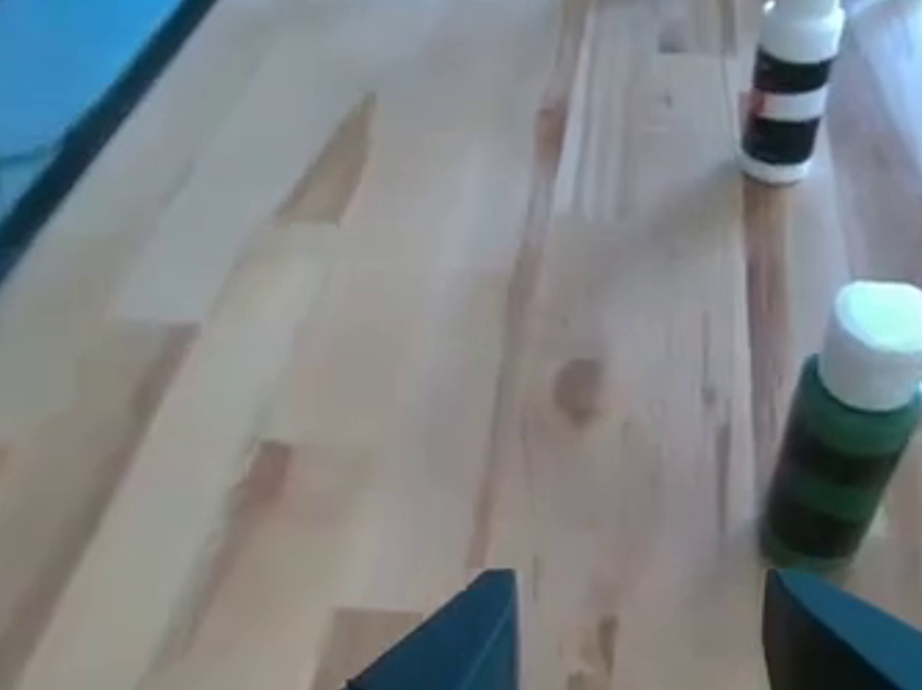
In terms of horizontal position, is the white cap at x=879, y=346 to the right of the gripper? Yes or no?
Answer:
yes
Which side of the black label at x=793, y=75 are the gripper jaws on in the image, right or left?
Answer:
left
Measured from the black label at x=793, y=75, is the white cap at x=879, y=346 up or down in the camera frame?
Answer:
down
gripper goes 60 centimetres forward, fingertips past the black label at x=793, y=75? Yes or no?
Answer:
yes
